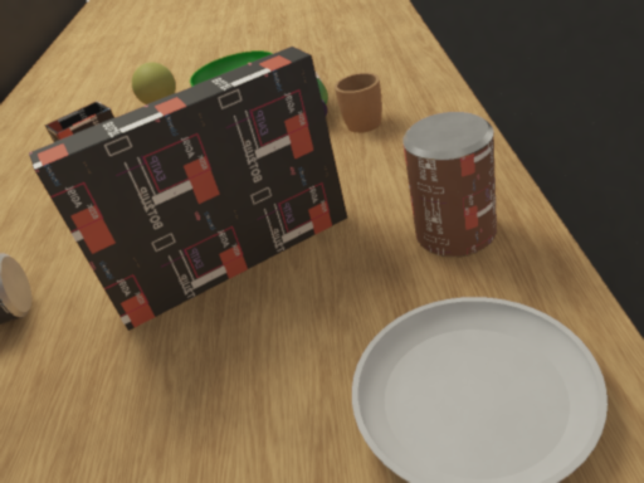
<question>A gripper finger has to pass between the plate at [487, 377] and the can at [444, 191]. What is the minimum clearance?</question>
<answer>About 64 millimetres</answer>
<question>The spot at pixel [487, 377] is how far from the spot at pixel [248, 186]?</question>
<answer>About 262 millimetres</answer>
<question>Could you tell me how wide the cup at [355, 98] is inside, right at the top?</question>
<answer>About 49 millimetres</answer>
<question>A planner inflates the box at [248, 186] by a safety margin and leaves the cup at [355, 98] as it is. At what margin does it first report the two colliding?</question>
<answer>About 146 millimetres</answer>
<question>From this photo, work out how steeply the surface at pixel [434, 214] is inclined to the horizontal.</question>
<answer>About 90°</answer>
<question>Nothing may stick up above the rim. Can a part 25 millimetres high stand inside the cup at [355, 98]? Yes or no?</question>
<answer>Yes</answer>
